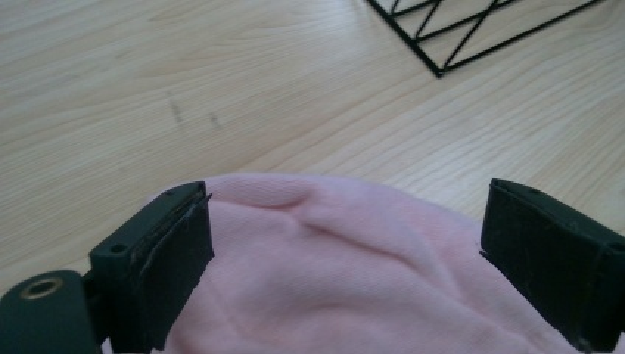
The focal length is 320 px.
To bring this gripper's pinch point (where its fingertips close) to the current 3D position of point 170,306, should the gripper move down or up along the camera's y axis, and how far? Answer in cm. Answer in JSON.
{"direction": "down", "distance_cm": 2.2}

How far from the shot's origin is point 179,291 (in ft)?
0.246

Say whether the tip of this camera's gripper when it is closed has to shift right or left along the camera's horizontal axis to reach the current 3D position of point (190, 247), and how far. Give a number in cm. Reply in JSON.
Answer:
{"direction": "left", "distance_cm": 4.0}

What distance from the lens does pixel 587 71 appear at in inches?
8.53

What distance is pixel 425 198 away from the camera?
0.599 feet

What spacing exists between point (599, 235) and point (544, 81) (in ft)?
0.648

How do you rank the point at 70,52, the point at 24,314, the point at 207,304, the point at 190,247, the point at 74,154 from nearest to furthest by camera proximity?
the point at 24,314 → the point at 190,247 → the point at 207,304 → the point at 74,154 → the point at 70,52

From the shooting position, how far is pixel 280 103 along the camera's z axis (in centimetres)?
21.5

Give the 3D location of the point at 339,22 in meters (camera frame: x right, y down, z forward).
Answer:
(0.021, -0.119, 0.246)

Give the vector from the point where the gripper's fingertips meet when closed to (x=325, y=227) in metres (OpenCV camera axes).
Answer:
(-0.003, 0.019, 0.052)

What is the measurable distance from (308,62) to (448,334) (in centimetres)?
18.8

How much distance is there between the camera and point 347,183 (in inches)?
6.87

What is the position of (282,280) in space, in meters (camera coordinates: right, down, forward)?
(-0.015, 0.051, 0.158)

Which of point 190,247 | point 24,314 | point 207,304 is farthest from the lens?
point 207,304

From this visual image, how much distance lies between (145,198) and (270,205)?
3.11 inches

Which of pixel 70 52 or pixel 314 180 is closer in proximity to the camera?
pixel 314 180

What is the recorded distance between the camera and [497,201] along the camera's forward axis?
0.286ft

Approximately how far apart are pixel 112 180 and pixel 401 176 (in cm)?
17.5

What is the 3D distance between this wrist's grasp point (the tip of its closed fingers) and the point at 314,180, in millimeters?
59

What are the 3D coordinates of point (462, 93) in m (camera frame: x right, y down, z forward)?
(0.100, -0.056, 0.213)

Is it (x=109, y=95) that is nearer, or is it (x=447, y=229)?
(x=447, y=229)

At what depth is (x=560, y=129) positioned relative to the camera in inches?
7.82

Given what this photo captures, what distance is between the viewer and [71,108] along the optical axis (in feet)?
0.723

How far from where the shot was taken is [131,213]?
7.31 inches

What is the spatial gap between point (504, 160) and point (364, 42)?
0.415 ft

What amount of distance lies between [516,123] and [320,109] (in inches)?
4.92
